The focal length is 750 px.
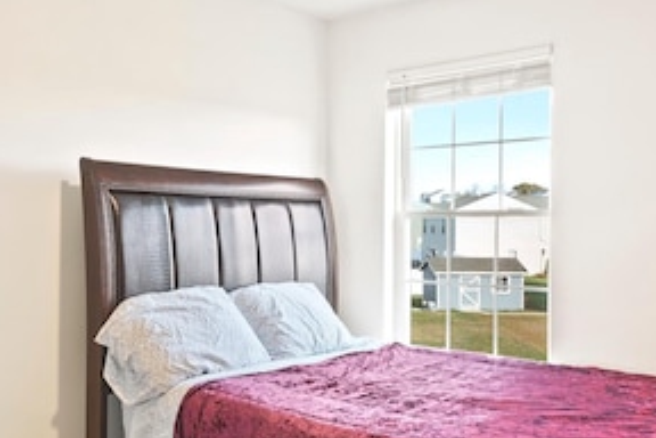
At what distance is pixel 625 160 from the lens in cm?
351

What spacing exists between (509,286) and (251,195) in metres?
1.38

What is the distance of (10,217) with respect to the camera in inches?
108

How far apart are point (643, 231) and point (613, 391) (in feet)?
2.94

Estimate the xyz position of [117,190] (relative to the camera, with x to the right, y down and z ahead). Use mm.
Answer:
(-850, -115, 2922)

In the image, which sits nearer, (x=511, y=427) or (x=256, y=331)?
(x=511, y=427)

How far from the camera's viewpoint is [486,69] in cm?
391

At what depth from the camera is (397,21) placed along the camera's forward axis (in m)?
4.18

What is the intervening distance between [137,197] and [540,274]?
1987 mm

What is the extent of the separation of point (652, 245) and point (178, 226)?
2008 millimetres

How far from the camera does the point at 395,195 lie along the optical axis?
14.1 ft

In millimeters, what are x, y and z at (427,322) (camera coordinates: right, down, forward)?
(515, 561, 4230)

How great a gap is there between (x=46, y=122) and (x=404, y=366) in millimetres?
1782

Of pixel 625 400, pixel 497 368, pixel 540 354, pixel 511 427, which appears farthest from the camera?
pixel 540 354

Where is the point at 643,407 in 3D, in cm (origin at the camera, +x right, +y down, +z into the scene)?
(98, 60, 259)

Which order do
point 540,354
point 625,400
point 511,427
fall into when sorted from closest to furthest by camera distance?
point 511,427 → point 625,400 → point 540,354

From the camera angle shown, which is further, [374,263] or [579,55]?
[374,263]

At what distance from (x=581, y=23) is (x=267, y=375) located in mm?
2149

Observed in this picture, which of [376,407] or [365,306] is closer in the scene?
[376,407]

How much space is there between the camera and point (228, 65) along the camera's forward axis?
3.78 meters

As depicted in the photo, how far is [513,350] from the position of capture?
12.9 ft

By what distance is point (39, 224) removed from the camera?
2.84 metres

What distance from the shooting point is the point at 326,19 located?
441cm
